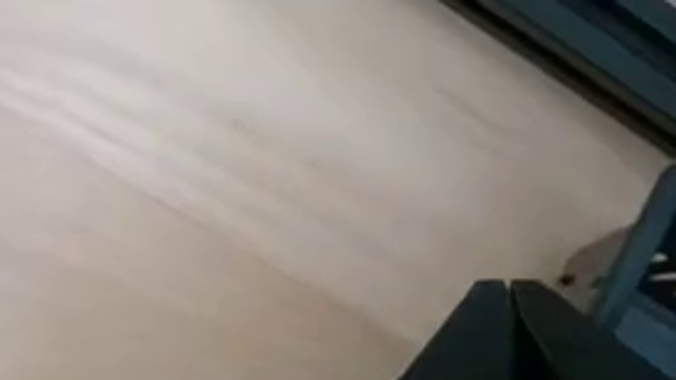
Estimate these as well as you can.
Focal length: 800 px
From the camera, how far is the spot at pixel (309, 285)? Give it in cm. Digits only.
15.7
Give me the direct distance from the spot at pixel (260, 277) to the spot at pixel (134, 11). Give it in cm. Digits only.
5.6
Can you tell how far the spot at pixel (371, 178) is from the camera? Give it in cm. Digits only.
15.9
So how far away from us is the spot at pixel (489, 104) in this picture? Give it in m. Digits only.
0.161
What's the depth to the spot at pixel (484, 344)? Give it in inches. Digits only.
3.3
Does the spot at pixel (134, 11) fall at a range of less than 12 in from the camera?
yep
